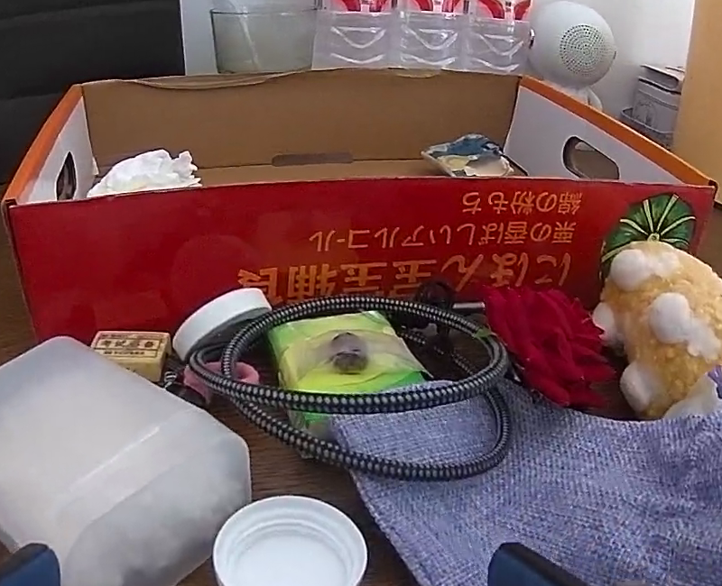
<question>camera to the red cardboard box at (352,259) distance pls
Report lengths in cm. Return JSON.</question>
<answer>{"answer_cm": 28.1}</answer>
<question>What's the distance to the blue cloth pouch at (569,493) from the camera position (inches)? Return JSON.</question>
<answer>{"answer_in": 7.6}</answer>
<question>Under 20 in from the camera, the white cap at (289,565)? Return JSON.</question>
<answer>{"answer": true}</answer>
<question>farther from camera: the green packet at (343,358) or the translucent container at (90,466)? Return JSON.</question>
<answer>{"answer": "green packet"}</answer>
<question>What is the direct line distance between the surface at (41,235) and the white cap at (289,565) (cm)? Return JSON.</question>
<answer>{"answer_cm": 16.2}</answer>
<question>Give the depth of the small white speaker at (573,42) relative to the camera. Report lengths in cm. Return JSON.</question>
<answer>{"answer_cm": 55.2}</answer>
